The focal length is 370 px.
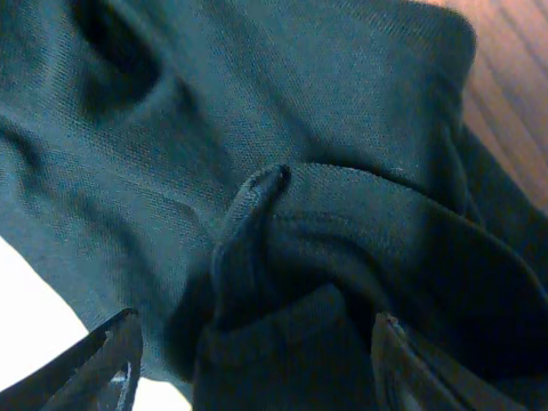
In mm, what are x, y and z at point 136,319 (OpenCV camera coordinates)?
(-34, 28, 90)

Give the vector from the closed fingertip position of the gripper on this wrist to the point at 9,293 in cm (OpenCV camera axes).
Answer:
(-10.0, 0.1, 4.6)

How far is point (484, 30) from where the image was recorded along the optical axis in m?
0.145

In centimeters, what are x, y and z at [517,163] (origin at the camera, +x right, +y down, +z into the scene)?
(9.5, -1.6, 14.7)

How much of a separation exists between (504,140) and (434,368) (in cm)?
11.4

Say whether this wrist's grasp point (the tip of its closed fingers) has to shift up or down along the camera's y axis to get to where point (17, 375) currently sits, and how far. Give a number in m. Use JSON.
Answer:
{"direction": "down", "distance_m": 0.033}

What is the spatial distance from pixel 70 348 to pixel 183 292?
0.192 ft

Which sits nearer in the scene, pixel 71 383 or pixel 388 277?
pixel 71 383

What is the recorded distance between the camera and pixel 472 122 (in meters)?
0.146

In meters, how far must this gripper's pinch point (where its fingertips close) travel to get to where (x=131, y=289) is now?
0.053

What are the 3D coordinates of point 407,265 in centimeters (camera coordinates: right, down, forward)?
(4.4, 2.0, 12.6)

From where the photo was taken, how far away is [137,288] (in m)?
0.124

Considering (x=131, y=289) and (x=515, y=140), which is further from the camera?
(x=515, y=140)

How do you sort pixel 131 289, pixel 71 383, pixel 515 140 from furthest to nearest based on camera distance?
pixel 515 140, pixel 131 289, pixel 71 383

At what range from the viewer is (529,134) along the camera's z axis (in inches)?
5.80

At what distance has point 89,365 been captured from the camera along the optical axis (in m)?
0.065

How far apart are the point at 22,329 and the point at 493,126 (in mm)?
202

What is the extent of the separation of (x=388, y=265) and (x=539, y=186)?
0.074 meters

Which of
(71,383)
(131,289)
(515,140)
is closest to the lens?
(71,383)

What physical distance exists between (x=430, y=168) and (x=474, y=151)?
27 millimetres

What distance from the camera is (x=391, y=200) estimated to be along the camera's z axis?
123 mm

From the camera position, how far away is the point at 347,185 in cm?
12.2

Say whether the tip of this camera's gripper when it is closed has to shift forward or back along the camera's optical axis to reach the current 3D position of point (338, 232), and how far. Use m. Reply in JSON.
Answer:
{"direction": "forward", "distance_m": 0.030}

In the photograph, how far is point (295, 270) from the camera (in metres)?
0.126

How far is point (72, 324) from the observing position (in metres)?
0.142
